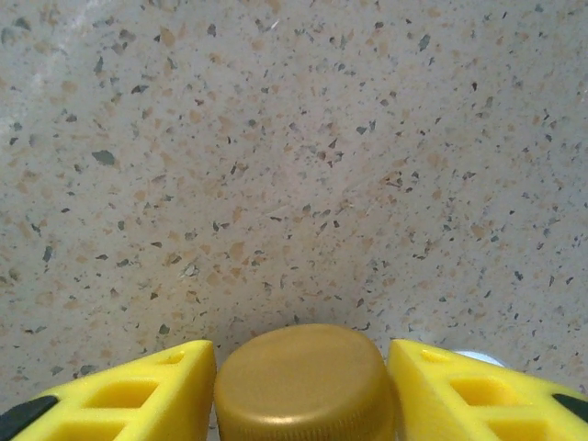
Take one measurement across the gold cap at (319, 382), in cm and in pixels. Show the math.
Physical size ~ 3.7 cm
Edge pixels: (215, 382), (390, 382)
Apparent size = 390 - 215 = 175 px
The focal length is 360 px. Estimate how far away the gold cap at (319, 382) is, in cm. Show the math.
Distance = focal length * physical size / apparent size = 360 * 3.7 / 175 = 7.6 cm
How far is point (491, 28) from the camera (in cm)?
10.1
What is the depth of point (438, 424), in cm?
6.3
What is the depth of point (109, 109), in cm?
8.5
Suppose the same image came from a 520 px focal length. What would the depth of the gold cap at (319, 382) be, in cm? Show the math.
Distance = focal length * physical size / apparent size = 520 * 3.7 / 175 = 11.0 cm
